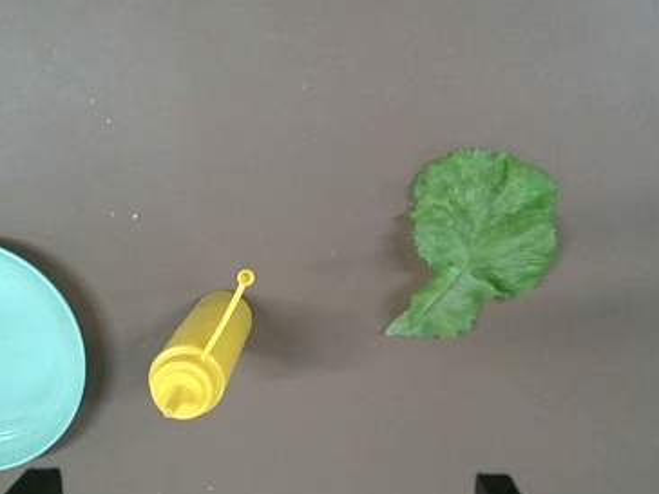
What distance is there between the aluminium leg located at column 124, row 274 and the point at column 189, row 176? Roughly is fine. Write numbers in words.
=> Can't see any aluminium leg
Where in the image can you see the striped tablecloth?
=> Striped tablecloth not found
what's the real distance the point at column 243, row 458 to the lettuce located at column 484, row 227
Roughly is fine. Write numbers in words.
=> Twenty-eight centimetres
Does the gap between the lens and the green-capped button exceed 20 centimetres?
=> Not in this picture
